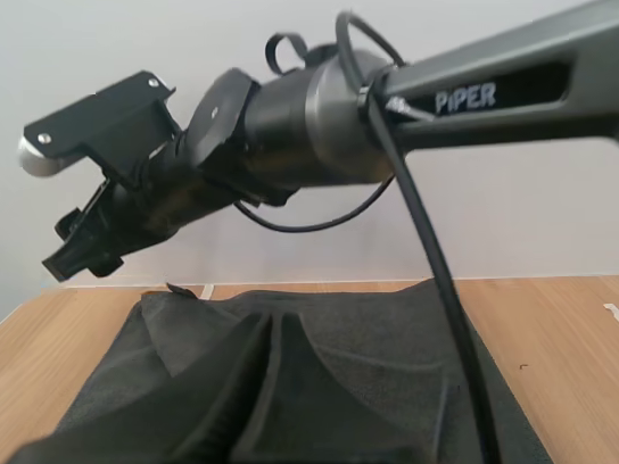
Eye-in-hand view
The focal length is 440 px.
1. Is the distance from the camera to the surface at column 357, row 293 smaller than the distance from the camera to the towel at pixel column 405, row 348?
No.
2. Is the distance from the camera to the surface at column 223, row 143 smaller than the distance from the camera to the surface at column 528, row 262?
Yes.
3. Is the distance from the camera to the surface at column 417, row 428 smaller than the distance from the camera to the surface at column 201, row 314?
Yes.
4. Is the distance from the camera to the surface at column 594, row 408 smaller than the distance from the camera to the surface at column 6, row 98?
Yes.
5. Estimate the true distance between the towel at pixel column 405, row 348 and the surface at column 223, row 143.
11.0 inches.
